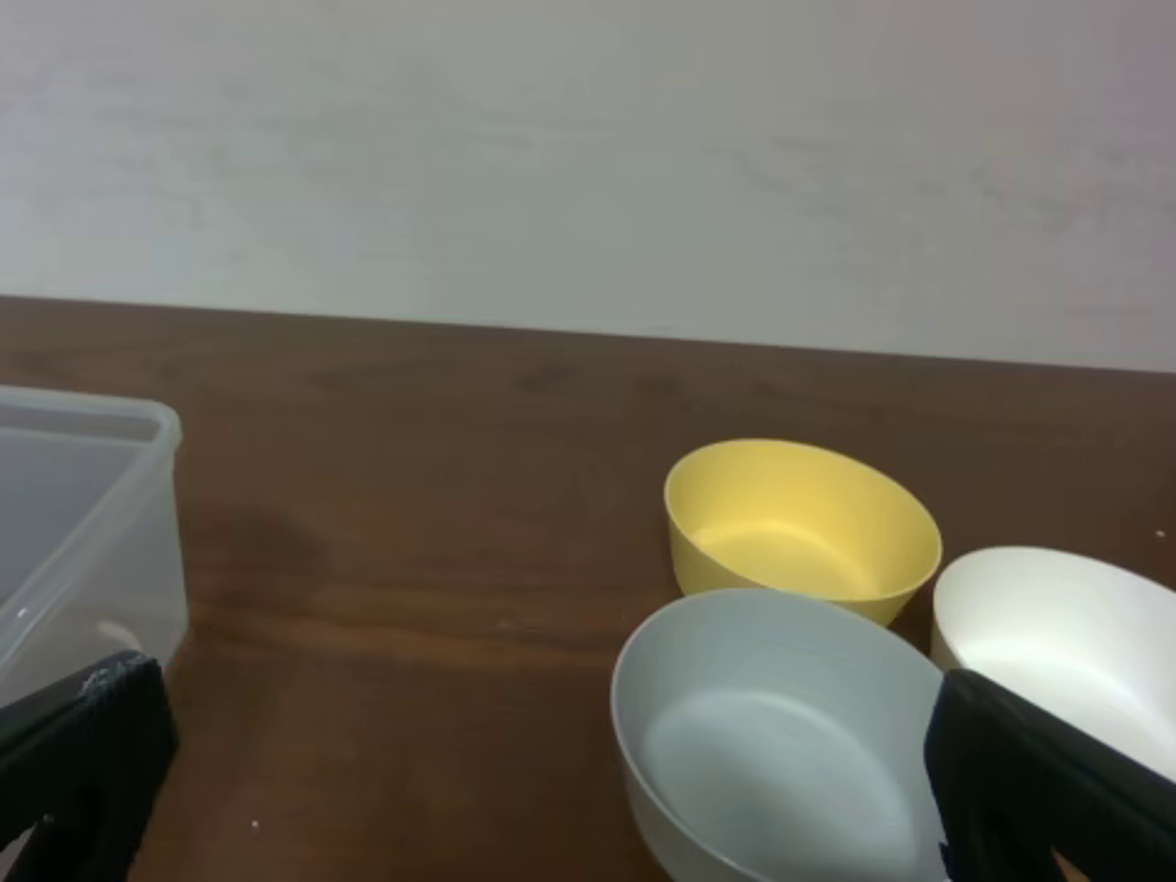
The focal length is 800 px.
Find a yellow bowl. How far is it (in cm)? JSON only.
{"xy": [792, 523], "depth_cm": 41.3}
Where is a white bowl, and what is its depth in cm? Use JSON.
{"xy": [1059, 623], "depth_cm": 33.7}
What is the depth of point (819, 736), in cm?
30.1
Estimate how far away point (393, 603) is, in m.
0.35
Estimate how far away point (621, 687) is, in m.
0.27
